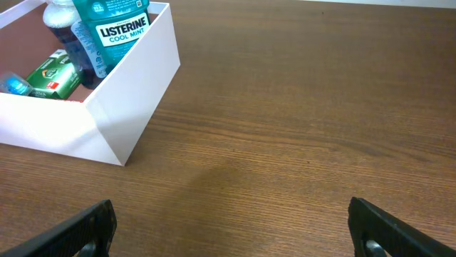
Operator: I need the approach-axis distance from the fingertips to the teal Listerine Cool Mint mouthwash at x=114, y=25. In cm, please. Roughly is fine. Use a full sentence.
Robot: For the fingertips to be even with the teal Listerine Cool Mint mouthwash at x=114, y=25, the arm must advance 20 cm.
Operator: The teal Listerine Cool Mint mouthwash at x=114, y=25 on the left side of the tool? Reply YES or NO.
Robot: YES.
